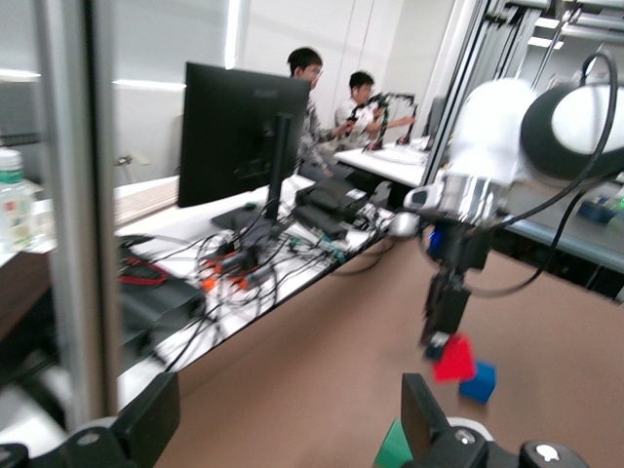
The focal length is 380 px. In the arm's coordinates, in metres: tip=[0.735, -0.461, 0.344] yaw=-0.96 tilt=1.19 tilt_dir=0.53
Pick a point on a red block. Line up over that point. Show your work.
Red block: pixel (453, 359)
Spot straight below the gripper: below the picture
Error right in the picture ≈ 0.225 m
Error up in the picture ≈ 0.234 m
Picture right, in the arm's axes = (cos(yaw), sin(yaw)) = (cos(-0.96), sin(-0.96)) = (0.574, -0.819)
Picture up, in the arm's axes = (-sin(yaw), cos(yaw)) = (0.819, 0.574)
Move = error right × picture right + error up × picture up = 0.225 × (0.574, -0.819) + 0.234 × (0.819, 0.574) = (0.321, -0.050) m
Target = tip + move = (0.735, -0.461) + (0.321, -0.050) = (1.056, -0.511) m
Length of the move = √(0.321² + (-0.050)²) = 0.325 m
Lined up before the move (within 0.02 m)? 0.325 ≥ 0.02, so no
